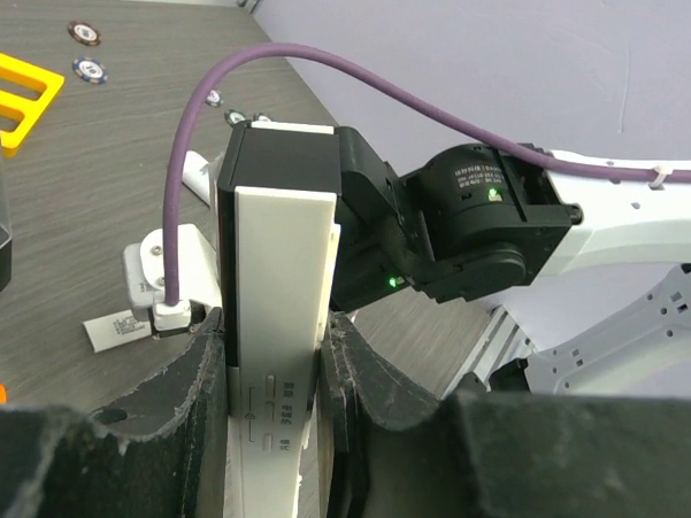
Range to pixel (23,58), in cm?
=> 50.6 cm
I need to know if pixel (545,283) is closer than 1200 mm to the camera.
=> yes
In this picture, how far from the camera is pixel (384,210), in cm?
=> 27.0 cm
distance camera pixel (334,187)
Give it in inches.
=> 3.6 in
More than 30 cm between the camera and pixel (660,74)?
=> yes
